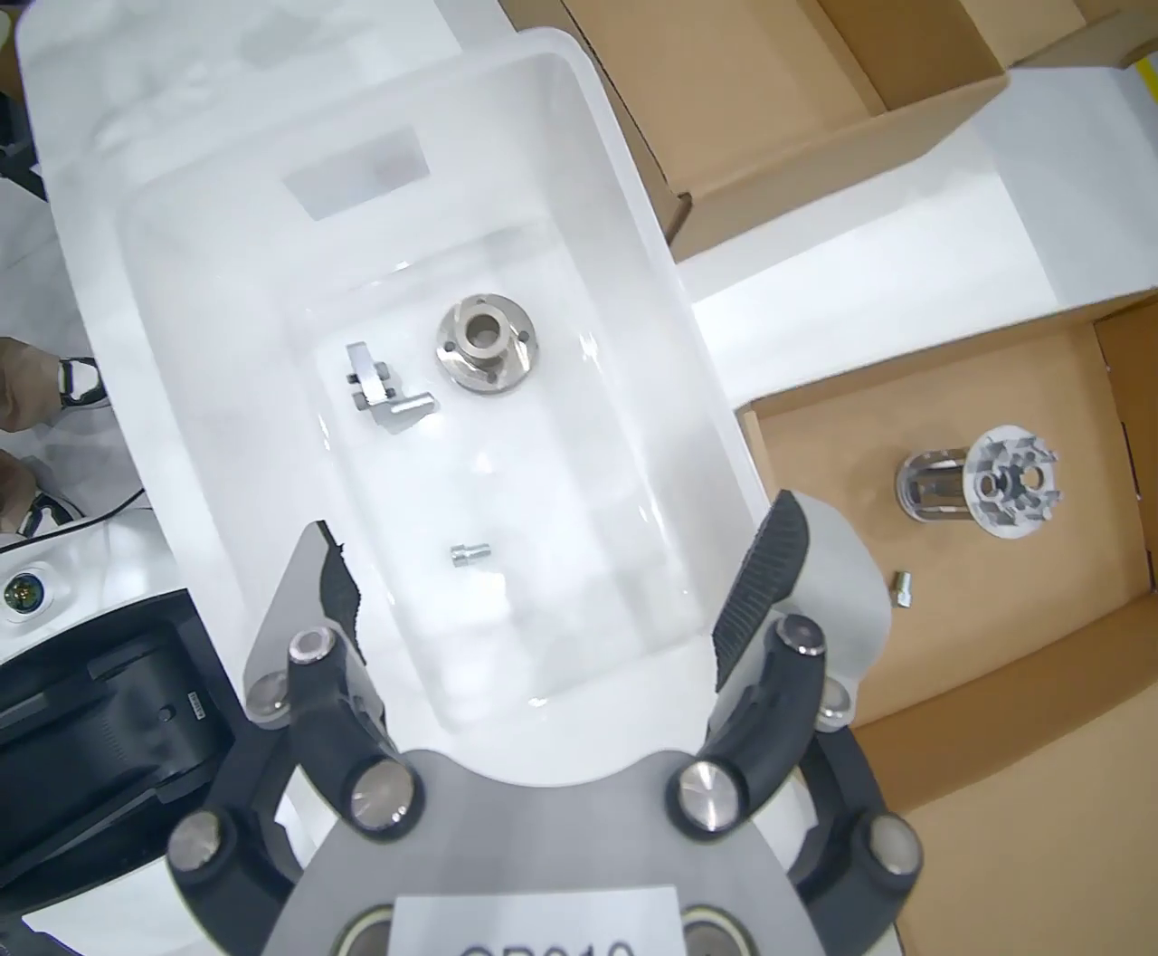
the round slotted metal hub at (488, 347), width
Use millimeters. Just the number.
56

